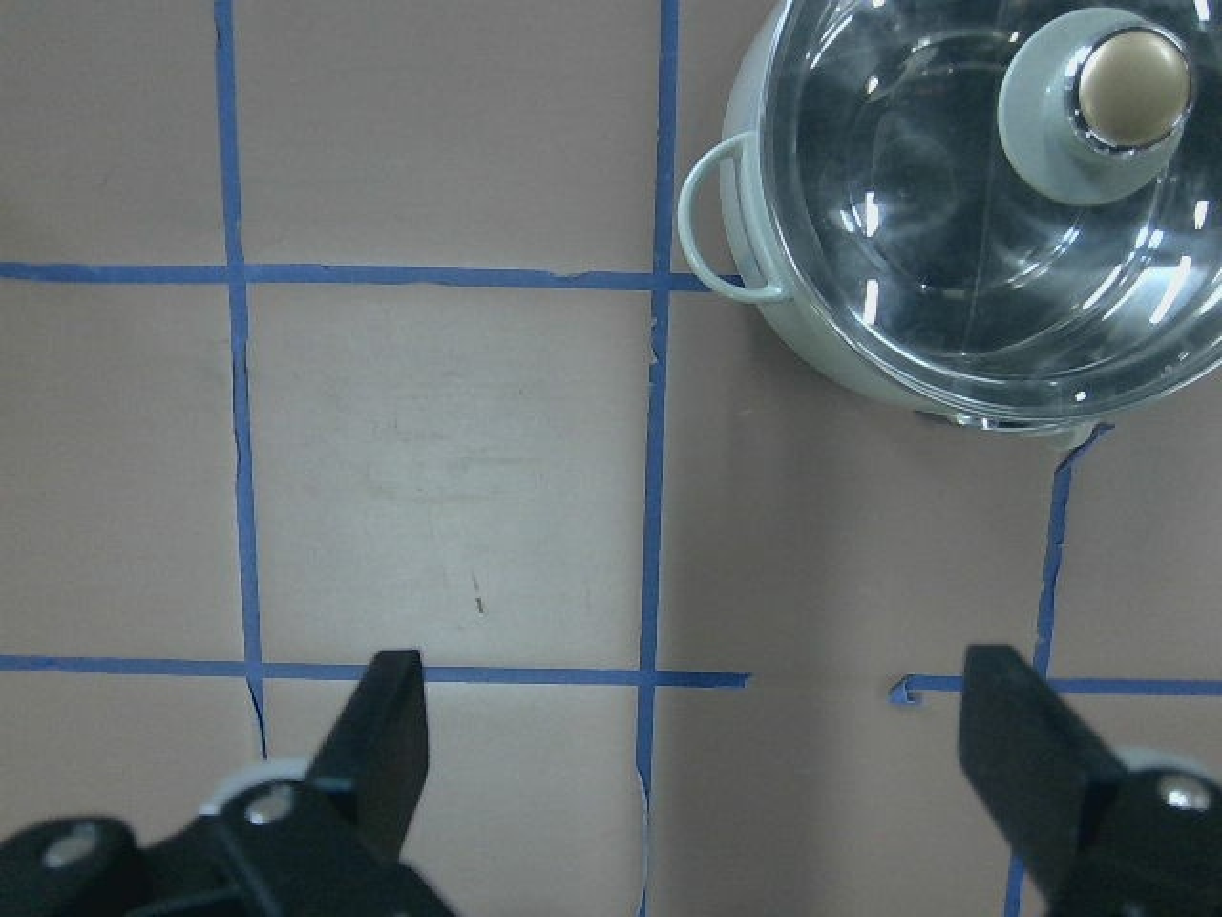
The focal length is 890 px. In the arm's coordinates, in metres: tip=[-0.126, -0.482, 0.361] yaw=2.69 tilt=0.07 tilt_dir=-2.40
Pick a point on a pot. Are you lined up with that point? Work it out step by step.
Pot: at (974, 186)
Where the gripper would land: (646, 432)
Gap right in the image ≈ 0.167 m
Gap up in the image ≈ 0.128 m
Image right, in the arm's axes = (cos(yaw), sin(yaw)) = (cos(2.69), sin(2.69)) = (-0.900, 0.436)
Image up, in the arm's axes = (-sin(yaw), cos(yaw)) = (-0.436, -0.900)
Move = gap right * image right + gap up * image up = 0.167 * (-0.900, 0.436) + 0.128 * (-0.436, -0.900) = (-0.206, -0.042) m
Goal = tip + move = (-0.126, -0.482) + (-0.206, -0.042) = (-0.332, -0.524) m
Length of the move = sqrt((-0.206)^2 + (-0.042)^2) = 0.210 m
Lined up (within 0.02 m)? 0.210 >= 0.02, so no
